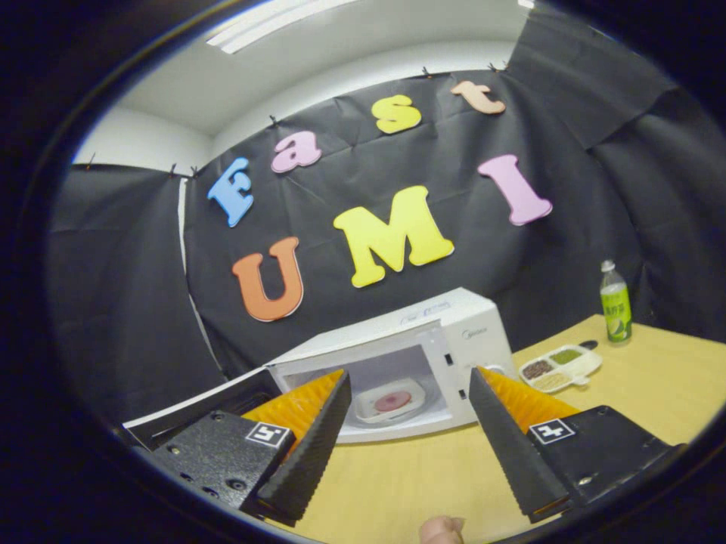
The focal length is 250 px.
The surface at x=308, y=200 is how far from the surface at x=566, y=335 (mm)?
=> around 993mm
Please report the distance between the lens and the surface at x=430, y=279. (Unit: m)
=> around 0.733m
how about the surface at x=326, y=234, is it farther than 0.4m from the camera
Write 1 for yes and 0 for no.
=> 1
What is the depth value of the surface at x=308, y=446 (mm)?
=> around 66mm
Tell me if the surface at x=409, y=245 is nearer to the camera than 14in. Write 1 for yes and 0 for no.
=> 0
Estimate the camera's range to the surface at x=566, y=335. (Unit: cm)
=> around 47.0cm
